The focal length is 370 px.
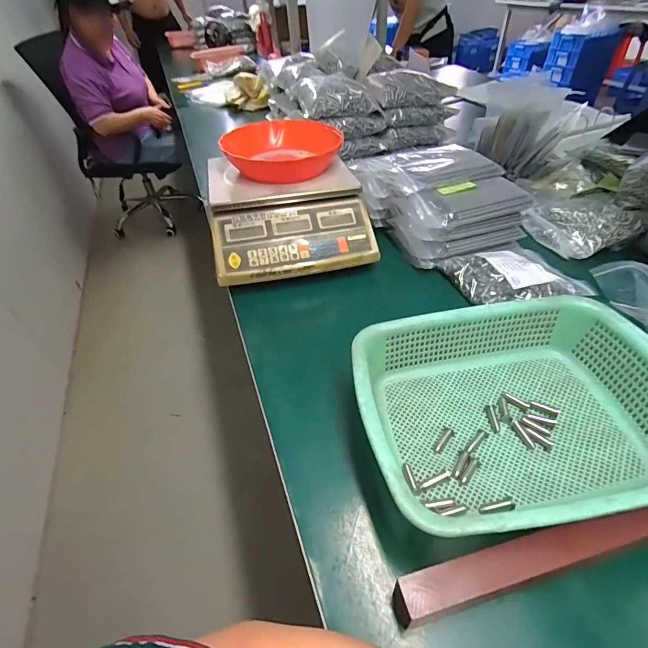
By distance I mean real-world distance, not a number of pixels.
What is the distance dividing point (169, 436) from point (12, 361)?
0.73 metres

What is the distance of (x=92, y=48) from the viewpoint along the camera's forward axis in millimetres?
1488

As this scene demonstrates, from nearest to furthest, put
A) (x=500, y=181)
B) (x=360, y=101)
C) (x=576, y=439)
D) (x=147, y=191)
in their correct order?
(x=576, y=439) < (x=500, y=181) < (x=360, y=101) < (x=147, y=191)

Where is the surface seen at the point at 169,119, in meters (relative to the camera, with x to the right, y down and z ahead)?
(-0.766, -1.015, 1.839)

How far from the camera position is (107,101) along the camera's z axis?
1.57m

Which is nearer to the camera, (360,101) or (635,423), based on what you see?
(635,423)

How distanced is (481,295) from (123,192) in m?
2.11

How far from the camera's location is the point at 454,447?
1.254 feet

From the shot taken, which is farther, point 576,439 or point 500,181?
point 500,181

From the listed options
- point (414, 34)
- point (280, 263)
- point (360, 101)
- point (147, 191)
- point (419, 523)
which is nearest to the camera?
point (419, 523)

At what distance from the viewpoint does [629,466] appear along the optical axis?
14.03 inches

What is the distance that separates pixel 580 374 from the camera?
0.42 meters

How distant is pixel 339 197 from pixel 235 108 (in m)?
0.99

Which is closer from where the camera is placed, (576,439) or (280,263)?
(576,439)

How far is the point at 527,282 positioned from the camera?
1.740 ft

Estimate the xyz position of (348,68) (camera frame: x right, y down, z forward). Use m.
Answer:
(0.060, -0.634, 0.919)

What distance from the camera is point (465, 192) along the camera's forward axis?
1.926 feet

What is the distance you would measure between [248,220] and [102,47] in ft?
5.12

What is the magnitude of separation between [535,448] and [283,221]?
46.0cm

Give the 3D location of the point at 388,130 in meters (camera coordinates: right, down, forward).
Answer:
(0.153, -0.458, 0.876)

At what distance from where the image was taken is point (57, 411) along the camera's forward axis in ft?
4.56

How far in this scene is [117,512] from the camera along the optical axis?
1.56m

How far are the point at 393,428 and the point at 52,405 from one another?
147.9 cm
